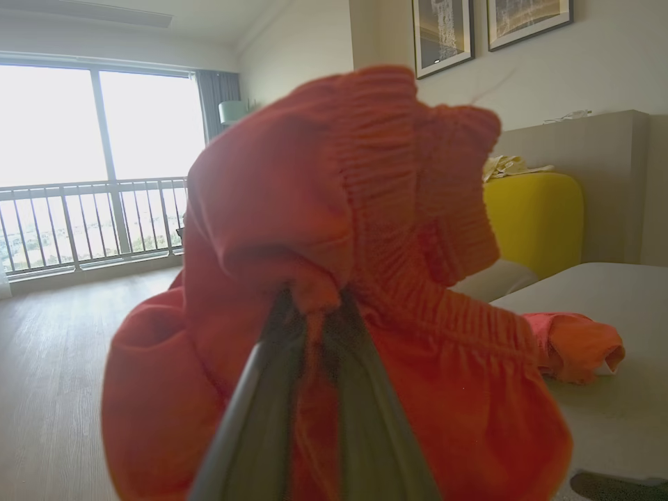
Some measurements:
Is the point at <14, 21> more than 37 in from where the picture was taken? Yes
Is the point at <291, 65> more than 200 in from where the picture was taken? No
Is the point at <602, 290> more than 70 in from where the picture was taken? No
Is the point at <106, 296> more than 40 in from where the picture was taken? Yes
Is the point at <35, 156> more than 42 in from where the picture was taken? Yes
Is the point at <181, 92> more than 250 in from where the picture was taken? No
